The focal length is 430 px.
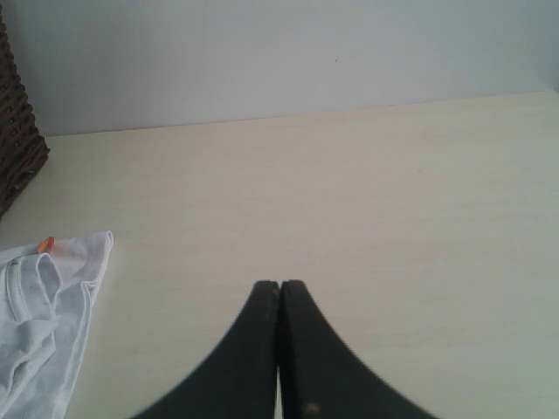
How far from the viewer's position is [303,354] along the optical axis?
80 millimetres

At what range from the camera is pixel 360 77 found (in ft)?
2.065

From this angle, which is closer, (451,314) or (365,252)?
(451,314)

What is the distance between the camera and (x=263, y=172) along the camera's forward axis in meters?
0.531

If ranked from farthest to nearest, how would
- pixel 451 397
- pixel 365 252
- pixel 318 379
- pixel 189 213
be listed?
pixel 189 213 > pixel 365 252 > pixel 451 397 > pixel 318 379

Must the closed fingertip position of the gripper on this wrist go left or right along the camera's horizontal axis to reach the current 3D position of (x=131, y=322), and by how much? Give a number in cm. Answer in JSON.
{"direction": "left", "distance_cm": 11.8}

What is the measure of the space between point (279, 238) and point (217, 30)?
0.320m

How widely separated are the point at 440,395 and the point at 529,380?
0.198ft

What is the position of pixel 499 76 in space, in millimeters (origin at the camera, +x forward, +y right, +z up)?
(635, 323, 170)

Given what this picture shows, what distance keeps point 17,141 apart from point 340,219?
40.2 centimetres

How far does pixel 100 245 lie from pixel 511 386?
0.359 m

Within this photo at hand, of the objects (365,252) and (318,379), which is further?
(365,252)

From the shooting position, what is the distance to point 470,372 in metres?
0.291

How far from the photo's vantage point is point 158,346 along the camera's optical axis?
1.076 ft

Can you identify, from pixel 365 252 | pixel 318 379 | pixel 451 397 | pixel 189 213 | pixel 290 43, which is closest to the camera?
pixel 318 379

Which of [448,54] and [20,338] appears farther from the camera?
[448,54]

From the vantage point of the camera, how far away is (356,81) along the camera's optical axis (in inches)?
24.96

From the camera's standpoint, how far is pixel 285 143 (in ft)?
1.934

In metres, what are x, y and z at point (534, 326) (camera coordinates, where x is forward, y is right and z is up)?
(0.317, 0.187, -0.098)

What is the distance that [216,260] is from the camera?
403 millimetres

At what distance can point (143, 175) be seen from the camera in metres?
0.546

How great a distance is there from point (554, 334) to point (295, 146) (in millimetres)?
361

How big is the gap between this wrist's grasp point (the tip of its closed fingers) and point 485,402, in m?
0.225

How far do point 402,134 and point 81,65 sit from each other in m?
0.454

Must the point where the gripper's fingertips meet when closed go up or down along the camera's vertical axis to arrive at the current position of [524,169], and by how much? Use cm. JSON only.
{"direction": "up", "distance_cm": 5.7}

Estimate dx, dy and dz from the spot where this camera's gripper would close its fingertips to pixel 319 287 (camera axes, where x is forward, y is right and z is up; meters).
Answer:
(0.244, 0.035, -0.048)

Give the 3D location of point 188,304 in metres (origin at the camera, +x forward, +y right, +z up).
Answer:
(0.361, -0.075, -0.093)
